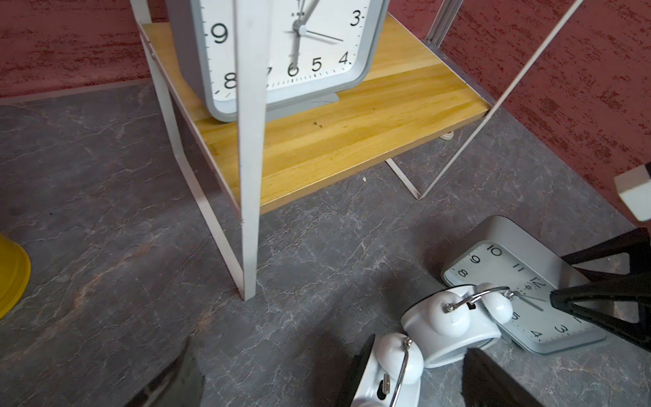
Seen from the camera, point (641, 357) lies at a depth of 37.7cm.
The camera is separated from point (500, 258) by 30.0cm.
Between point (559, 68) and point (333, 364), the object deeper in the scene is point (559, 68).
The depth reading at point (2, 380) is 22.9cm.
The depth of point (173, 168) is 36.6cm.
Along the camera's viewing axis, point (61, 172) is 32.9cm out.
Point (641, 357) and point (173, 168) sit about 66.4cm from each other.
